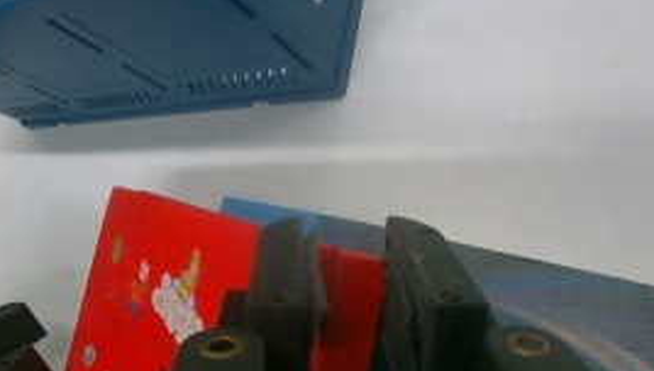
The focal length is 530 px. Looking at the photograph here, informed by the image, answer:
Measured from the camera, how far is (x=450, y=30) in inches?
8.00

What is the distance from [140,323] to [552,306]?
129 millimetres

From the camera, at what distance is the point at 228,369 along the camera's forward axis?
6.4 cm

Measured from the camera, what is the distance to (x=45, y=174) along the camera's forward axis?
12.67 inches

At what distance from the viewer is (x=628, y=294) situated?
11.9 centimetres

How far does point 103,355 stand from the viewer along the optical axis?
7.67 inches

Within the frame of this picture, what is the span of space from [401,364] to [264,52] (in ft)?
0.459

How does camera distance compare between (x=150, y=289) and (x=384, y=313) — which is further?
(x=150, y=289)

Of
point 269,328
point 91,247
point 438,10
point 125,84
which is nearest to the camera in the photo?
point 269,328

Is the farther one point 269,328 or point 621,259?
point 621,259

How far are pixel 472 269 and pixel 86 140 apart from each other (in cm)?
25.3

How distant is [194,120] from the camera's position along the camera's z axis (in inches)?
10.37

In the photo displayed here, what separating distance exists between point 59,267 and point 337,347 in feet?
0.811

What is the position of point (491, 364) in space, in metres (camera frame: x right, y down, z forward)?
(0.022, 0.024, 0.070)

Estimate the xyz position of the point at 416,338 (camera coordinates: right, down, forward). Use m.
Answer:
(0.014, 0.024, 0.082)

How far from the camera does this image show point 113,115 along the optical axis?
294mm

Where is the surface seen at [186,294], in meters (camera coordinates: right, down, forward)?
(-0.042, 0.032, 0.153)

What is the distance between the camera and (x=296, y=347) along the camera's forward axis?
74 millimetres

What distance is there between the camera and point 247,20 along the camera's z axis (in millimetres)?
176

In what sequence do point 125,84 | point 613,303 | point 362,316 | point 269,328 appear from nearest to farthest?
point 269,328
point 362,316
point 613,303
point 125,84

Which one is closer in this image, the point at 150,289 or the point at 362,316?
the point at 362,316

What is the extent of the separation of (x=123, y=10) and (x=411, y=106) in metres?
0.108

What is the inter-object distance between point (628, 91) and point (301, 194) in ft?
0.383
